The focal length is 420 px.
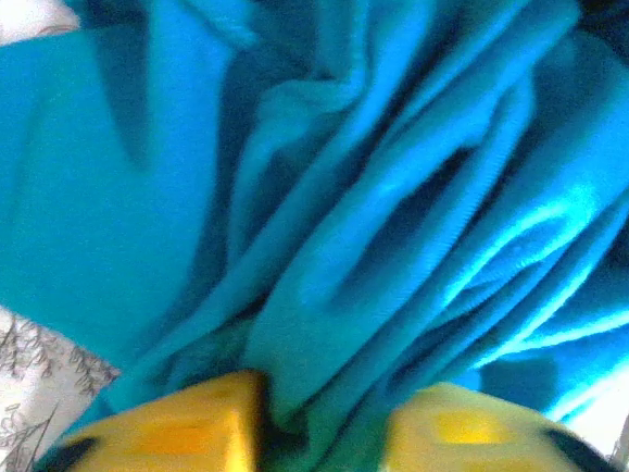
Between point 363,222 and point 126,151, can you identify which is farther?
point 126,151

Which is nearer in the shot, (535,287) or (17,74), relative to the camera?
(535,287)

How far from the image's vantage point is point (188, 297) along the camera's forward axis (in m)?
0.08

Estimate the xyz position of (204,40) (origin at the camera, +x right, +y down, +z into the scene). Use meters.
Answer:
(-0.022, -0.039, 0.084)

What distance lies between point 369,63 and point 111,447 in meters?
0.07

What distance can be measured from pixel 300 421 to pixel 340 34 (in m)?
0.07

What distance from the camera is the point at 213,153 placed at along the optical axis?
8.3 centimetres

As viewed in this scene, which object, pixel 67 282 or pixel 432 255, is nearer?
pixel 432 255

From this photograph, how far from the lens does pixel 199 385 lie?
82 millimetres

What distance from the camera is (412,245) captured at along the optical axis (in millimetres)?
63

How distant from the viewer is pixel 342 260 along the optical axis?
0.07m

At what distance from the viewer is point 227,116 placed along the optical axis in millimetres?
84

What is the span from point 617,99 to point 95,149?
0.10 metres

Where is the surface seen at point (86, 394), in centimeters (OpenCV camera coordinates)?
(-7.0, 4.9, 12.9)

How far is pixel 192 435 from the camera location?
0.07m

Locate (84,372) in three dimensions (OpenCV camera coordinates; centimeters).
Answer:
(-7.0, 4.2, 12.8)

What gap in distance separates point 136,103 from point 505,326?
8.2 cm

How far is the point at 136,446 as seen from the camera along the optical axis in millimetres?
63

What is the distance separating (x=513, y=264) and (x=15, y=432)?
146 millimetres

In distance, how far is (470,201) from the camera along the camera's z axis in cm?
6.3

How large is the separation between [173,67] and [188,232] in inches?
1.26
